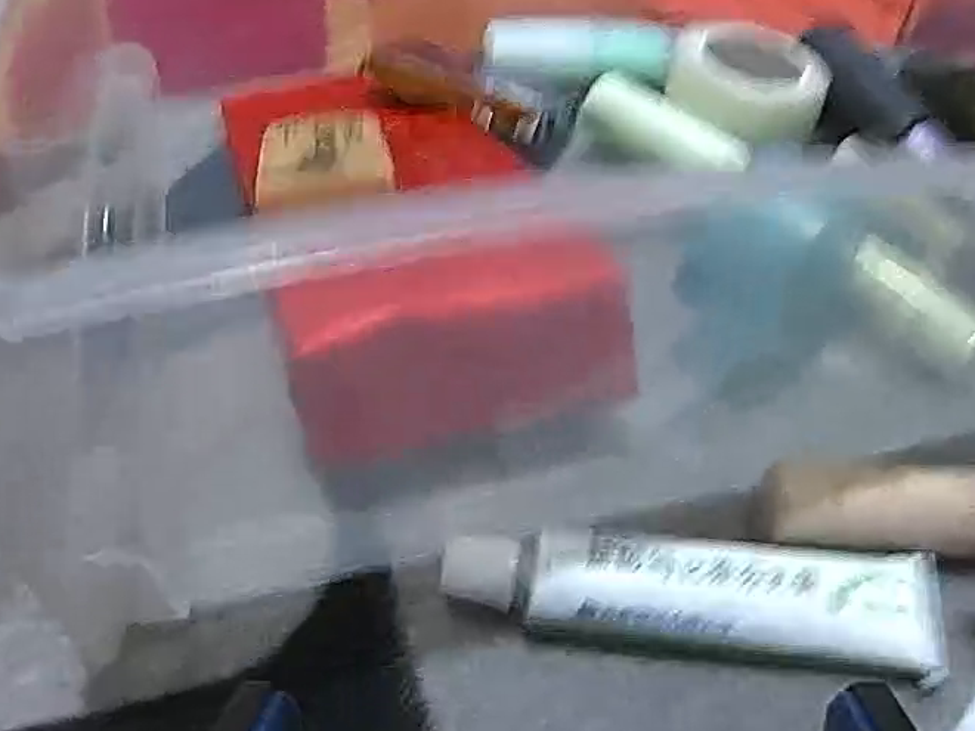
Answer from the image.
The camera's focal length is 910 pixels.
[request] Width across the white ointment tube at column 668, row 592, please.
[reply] approximately 1.7 centimeters
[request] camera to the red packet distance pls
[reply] approximately 10.3 centimeters
